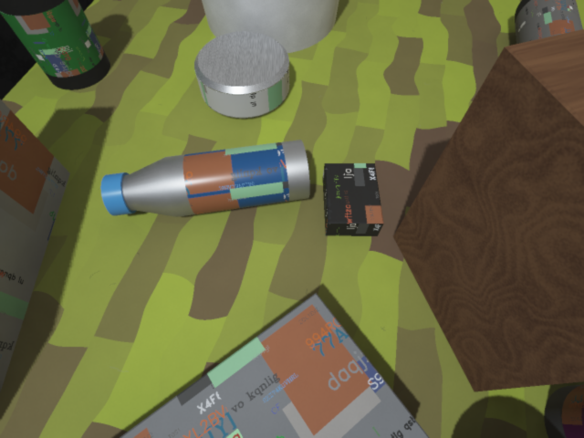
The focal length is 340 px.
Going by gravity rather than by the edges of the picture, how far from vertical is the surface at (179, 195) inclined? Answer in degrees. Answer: 36°.
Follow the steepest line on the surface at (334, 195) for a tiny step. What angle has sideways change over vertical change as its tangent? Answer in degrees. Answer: 90°.
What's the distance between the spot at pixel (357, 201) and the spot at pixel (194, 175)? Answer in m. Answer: 0.11 metres.
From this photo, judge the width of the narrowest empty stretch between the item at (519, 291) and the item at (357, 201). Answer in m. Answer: 0.01 metres.
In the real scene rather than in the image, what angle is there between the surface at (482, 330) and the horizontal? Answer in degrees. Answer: 90°.
